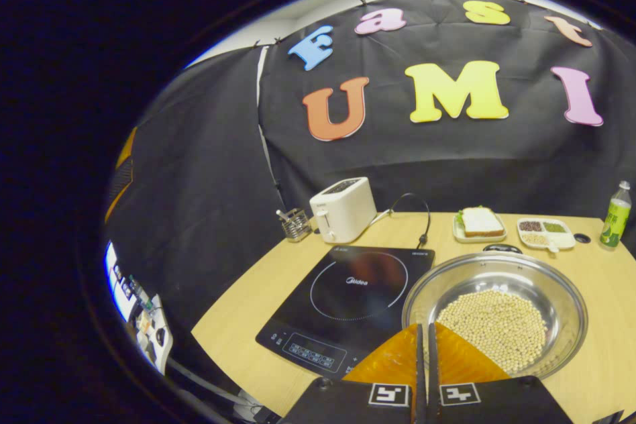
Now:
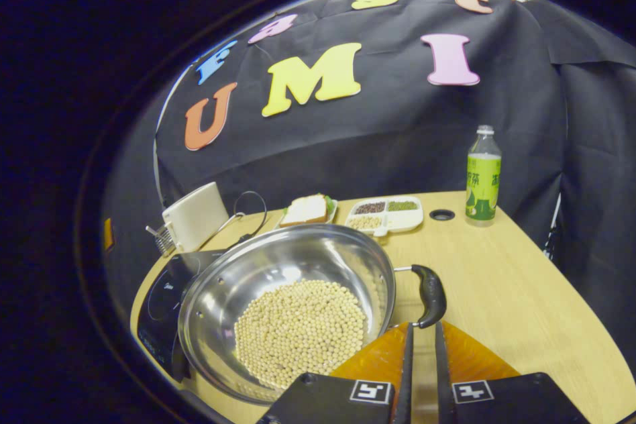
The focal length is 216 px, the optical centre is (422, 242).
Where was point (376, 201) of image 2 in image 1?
[532, 220]
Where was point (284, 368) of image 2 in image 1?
[528, 342]
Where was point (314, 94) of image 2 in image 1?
[465, 110]
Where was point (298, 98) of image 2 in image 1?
[449, 111]
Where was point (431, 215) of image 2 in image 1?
[575, 237]
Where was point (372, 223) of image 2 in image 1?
[540, 240]
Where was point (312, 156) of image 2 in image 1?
[466, 169]
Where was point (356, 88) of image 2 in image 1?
[505, 112]
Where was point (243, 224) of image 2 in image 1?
[401, 221]
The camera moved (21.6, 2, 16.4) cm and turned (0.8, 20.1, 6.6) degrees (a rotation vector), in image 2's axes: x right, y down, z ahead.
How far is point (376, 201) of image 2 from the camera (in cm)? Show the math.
In image 1: (532, 220)
Lens distortion: too large to triangulate
Depth: about 50.9 cm
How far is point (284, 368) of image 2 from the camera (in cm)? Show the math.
In image 1: (528, 342)
Lens distortion: too large to triangulate
Depth: about 14.5 cm
